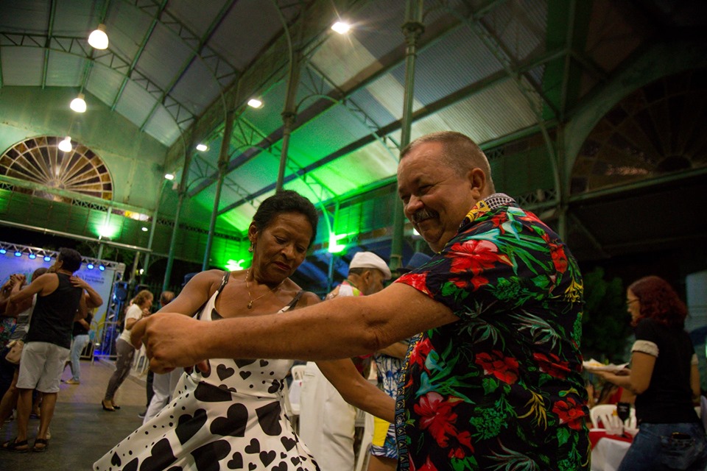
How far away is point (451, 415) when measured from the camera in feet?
3.19

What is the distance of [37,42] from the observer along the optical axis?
15.9 metres

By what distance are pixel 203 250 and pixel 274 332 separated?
889 inches

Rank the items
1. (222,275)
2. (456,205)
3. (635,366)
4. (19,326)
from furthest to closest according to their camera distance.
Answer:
(19,326)
(635,366)
(222,275)
(456,205)

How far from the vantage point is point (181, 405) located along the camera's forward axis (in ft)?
4.96

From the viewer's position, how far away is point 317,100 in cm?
1432

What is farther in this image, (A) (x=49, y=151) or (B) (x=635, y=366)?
(A) (x=49, y=151)

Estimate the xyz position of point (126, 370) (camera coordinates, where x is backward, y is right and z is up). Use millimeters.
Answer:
(-6484, -3263, -1941)

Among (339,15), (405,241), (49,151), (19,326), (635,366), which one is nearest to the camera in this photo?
(635,366)

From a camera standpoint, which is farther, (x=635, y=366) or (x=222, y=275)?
(x=635, y=366)

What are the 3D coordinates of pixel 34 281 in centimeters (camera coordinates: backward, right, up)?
(-414, -293, -42)

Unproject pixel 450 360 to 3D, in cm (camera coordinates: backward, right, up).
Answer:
(-100, 22, -28)

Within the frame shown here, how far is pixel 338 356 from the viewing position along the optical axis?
88cm

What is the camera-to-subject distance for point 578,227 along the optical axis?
1132cm

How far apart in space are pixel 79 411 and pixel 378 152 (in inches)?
445

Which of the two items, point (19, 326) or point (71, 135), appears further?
point (71, 135)

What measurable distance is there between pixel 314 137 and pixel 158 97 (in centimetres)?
756

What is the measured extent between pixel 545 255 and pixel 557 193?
10.8 meters

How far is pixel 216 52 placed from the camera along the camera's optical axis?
15.1 m

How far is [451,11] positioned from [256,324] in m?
8.96

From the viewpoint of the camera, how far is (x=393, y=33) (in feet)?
37.2

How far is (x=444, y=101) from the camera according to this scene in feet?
39.4

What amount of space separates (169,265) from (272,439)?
1762cm
